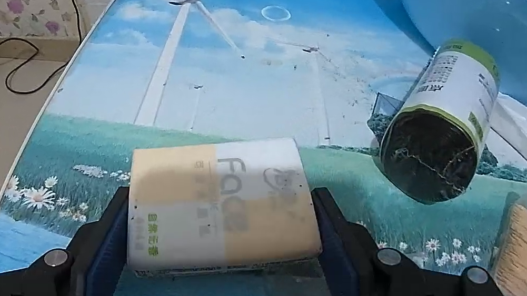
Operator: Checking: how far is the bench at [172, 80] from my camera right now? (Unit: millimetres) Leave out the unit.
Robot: 173
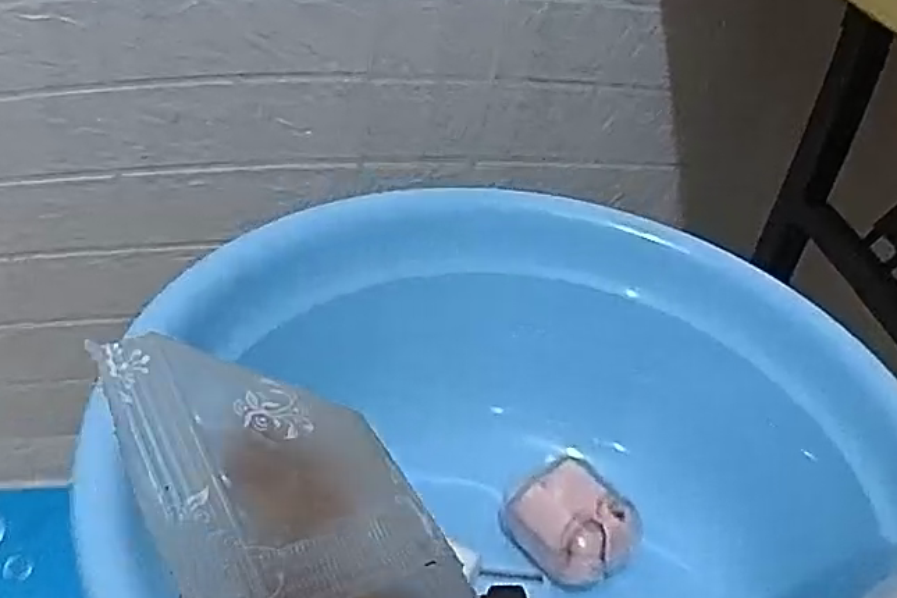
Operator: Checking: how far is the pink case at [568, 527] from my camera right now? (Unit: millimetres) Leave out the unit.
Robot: 286
